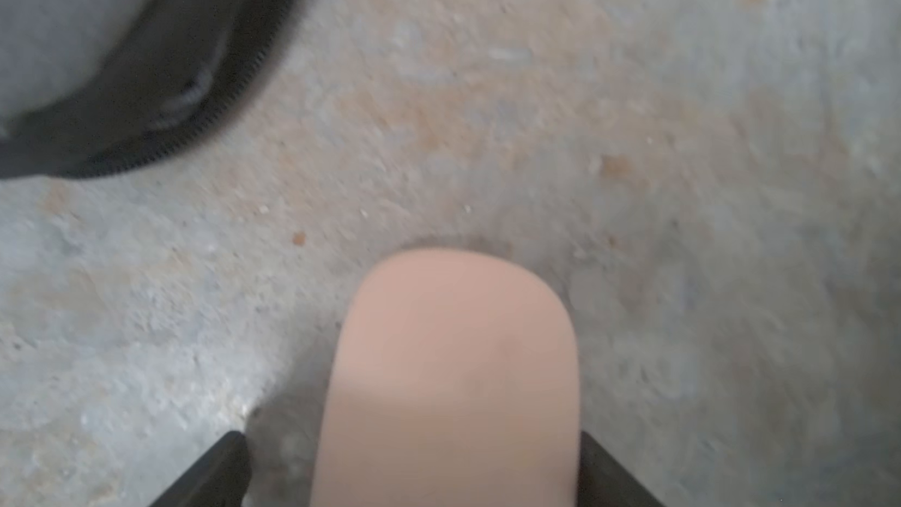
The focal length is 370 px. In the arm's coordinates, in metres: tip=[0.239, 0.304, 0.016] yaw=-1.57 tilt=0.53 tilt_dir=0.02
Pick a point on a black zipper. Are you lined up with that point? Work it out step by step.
Black zipper: pixel (235, 61)
Spot straight below the gripper: (411, 425)
Error right in the picture ≈ -0.046 m
Error up in the picture ≈ 0.090 m
Picture right, in the arm's axes = (cos(yaw), sin(yaw)) = (cos(-1.57), sin(-1.57)) = (0.001, -1.000)
Picture up, in the arm's axes = (-sin(yaw), cos(yaw)) = (1.000, 0.001)
Move = error right · picture right + error up · picture up = -0.046 · (0.001, -1.000) + 0.090 · (1.000, 0.001) = (0.090, 0.046) m
Goal = tip + move = (0.239, 0.304) + (0.090, 0.046) = (0.329, 0.350) m
Distance to move = √(0.090² + 0.046²) = 0.101 m
Lined up (within 0.02 m)? 0.101 ≥ 0.02, so no
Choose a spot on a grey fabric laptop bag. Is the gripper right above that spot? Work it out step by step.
Grey fabric laptop bag: pixel (8, 5)
Spot straight below the gripper: (411, 425)
Error right in the picture ≈ -0.079 m
Error up in the picture ≈ 0.089 m
Picture right, in the arm's axes = (cos(yaw), sin(yaw)) = (cos(-1.57), sin(-1.57)) = (0.001, -1.000)
Picture up, in the arm's axes = (-sin(yaw), cos(yaw)) = (1.000, 0.001)
Move = error right · picture right + error up · picture up = -0.079 · (0.001, -1.000) + 0.089 · (1.000, 0.001) = (0.089, 0.079) m
Goal = tip + move = (0.239, 0.304) + (0.089, 0.079) = (0.328, 0.383) m
Distance to move = √(0.089² + 0.079²) = 0.119 m
Lined up (within 0.02 m)? 0.119 ≥ 0.02, so no
